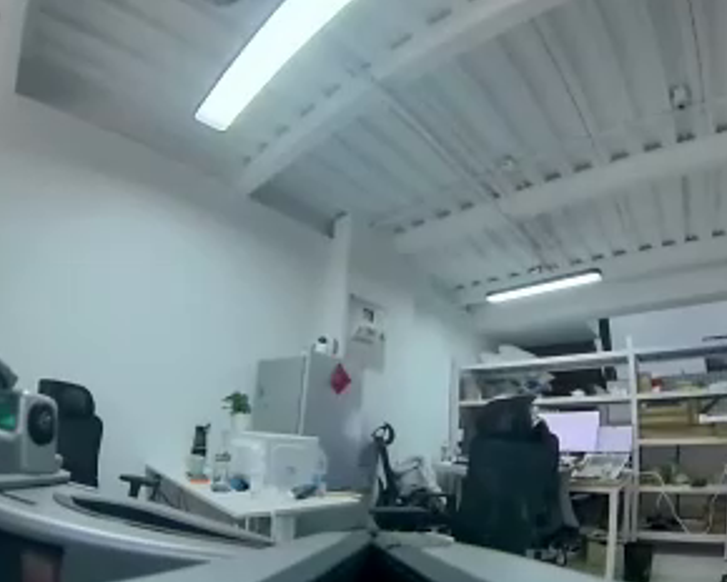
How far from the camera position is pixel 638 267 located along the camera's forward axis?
3.441 m

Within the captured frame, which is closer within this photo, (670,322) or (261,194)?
(261,194)

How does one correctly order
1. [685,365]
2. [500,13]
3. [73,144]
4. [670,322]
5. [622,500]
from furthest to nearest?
[670,322] → [685,365] → [622,500] → [73,144] → [500,13]

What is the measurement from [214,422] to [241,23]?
2.393 meters

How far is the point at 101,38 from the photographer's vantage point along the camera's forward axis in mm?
1751

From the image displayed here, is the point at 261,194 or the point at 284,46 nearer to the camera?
the point at 284,46

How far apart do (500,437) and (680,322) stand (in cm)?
543.0

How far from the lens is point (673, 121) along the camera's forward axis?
1941 millimetres

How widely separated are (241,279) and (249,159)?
0.931 m

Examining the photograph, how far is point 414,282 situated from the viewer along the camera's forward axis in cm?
412.8

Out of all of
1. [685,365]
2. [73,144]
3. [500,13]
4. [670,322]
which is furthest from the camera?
[670,322]

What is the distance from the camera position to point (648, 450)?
11.003 ft

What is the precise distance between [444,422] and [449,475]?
2.162 feet

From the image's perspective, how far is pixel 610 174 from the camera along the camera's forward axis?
2.388 m

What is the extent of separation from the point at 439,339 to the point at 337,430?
7.525 feet

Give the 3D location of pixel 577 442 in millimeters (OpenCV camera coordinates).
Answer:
(1857, 1269, 2803)

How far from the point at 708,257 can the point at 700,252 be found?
9.0cm

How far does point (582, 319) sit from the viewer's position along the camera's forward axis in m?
4.248

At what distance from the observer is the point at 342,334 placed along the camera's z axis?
304.3 centimetres

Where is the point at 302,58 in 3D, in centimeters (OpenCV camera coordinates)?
(-34.4, -131.1, 198.9)

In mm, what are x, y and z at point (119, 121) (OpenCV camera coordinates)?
(-1682, -1214, 2310)

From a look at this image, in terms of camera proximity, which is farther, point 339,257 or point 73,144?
point 339,257

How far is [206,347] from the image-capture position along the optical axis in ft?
8.121
